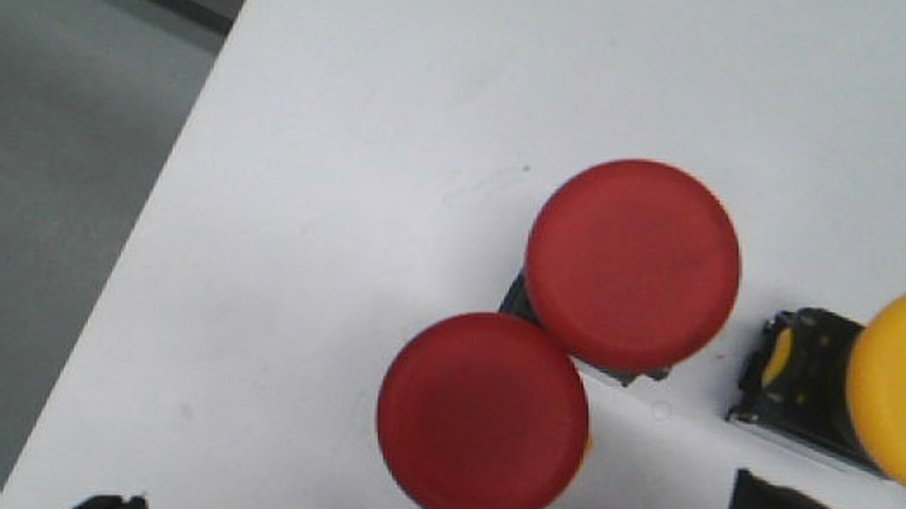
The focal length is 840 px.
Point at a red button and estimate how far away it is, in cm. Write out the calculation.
Position in the image: (482, 406)
Edges: (382, 444), (583, 394)
Size in pixels = sqrt((583 - 382)^2 + (444 - 394)^2) = 207 px
Actual size: about 3.8 cm
Depth = focal length * actual size / size in pixels = 840 * 3.8 / 207 = 15.4 cm
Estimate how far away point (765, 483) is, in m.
0.108
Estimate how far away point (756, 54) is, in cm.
23.2
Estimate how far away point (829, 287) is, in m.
0.227
